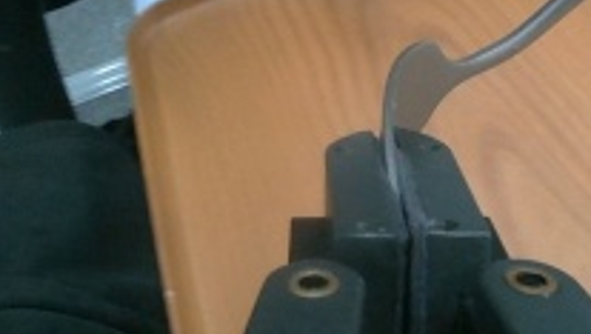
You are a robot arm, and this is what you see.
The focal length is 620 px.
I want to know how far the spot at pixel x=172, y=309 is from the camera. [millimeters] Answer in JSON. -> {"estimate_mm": 233}
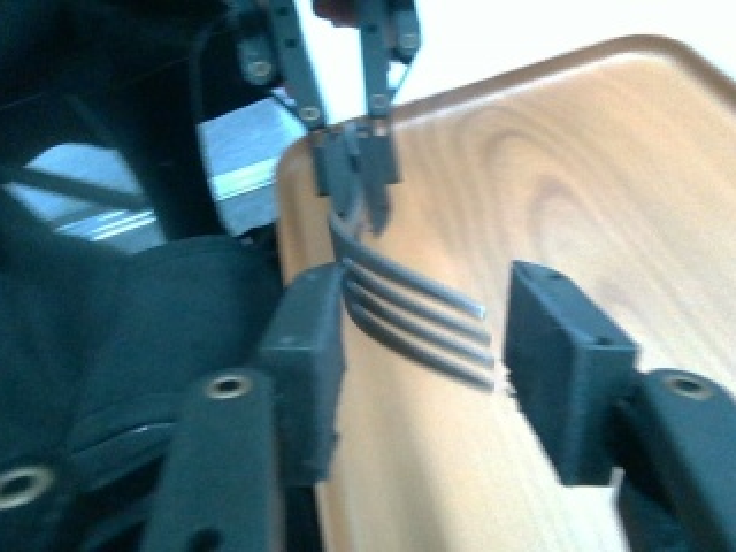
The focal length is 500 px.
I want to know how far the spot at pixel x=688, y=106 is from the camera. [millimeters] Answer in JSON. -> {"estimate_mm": 278}
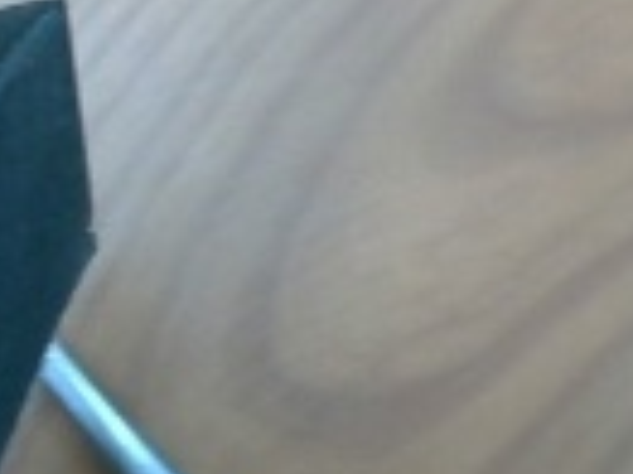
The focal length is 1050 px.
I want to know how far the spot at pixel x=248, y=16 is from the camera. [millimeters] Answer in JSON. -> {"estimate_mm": 157}
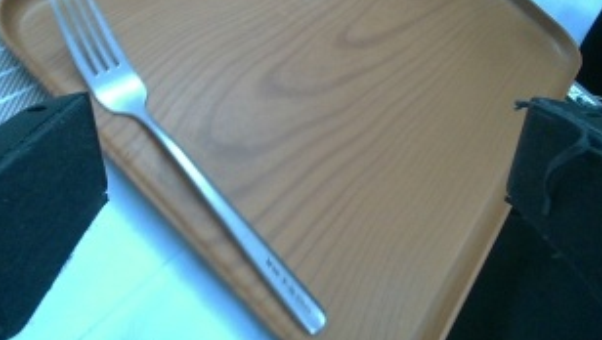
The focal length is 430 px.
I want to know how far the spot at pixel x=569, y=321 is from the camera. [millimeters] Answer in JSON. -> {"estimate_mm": 232}
